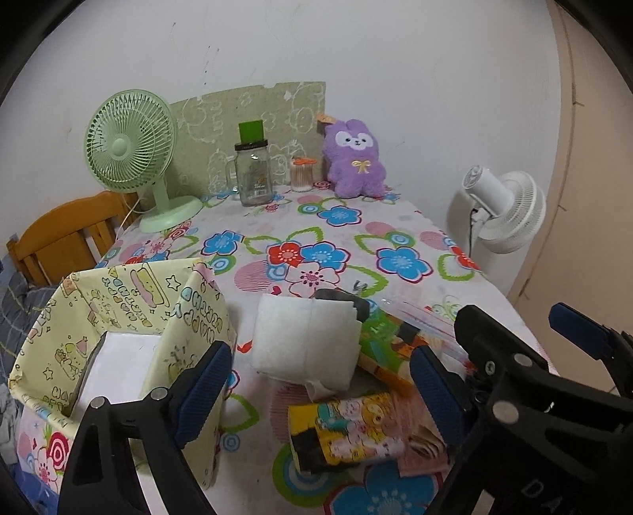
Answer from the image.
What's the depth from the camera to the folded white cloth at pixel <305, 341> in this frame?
18.1 cm
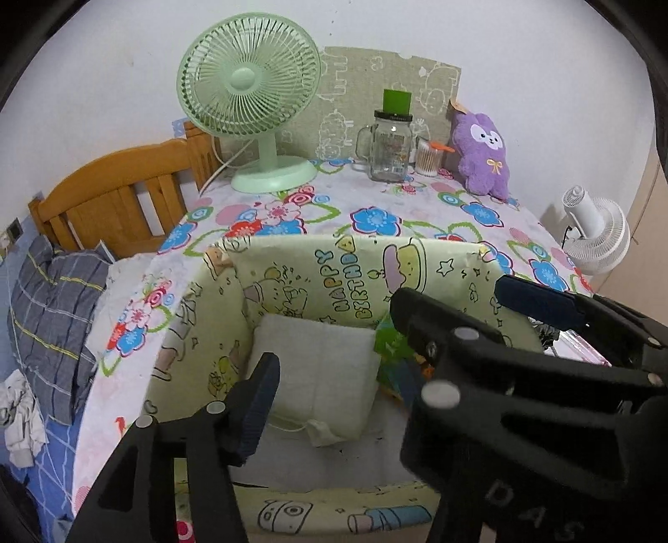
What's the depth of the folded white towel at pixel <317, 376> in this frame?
15.3 cm
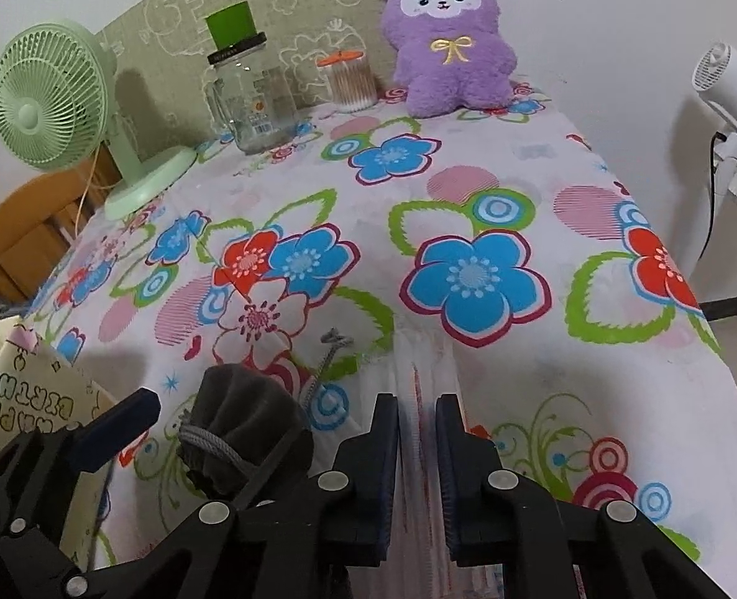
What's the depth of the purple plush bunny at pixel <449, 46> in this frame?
33.1 cm
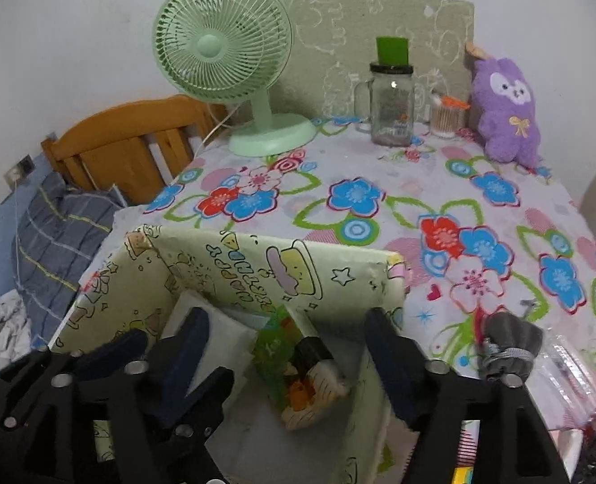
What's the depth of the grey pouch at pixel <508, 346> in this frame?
14.7 cm
